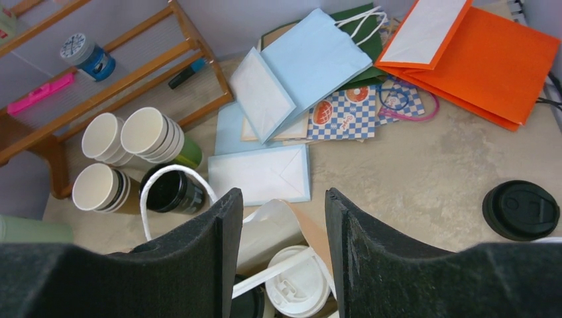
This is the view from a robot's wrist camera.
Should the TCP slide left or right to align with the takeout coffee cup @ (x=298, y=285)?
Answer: right
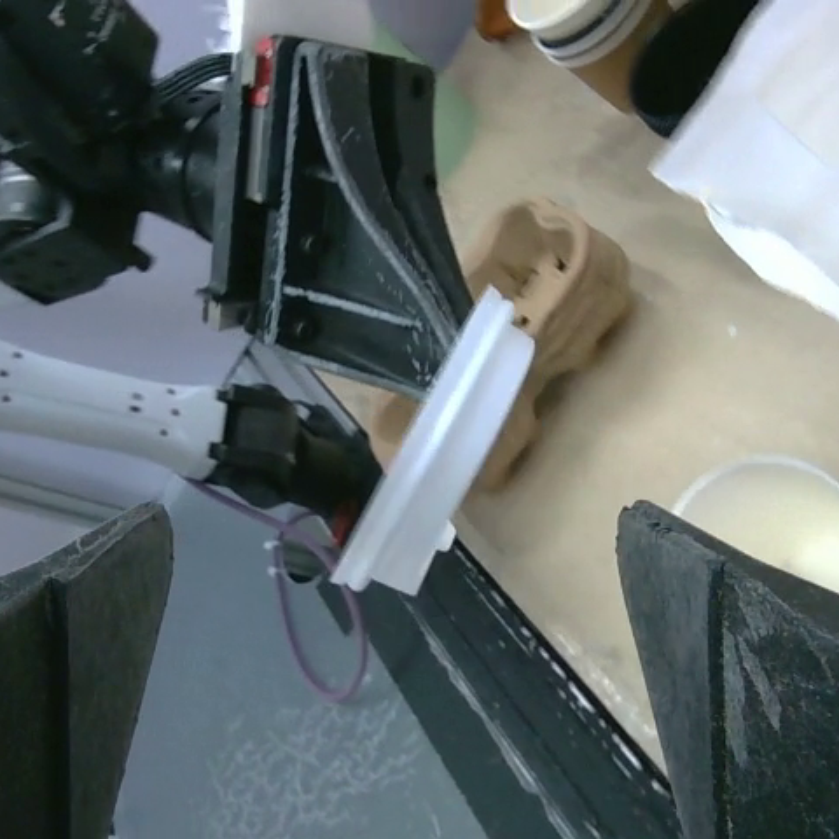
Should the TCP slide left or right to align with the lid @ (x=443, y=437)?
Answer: right
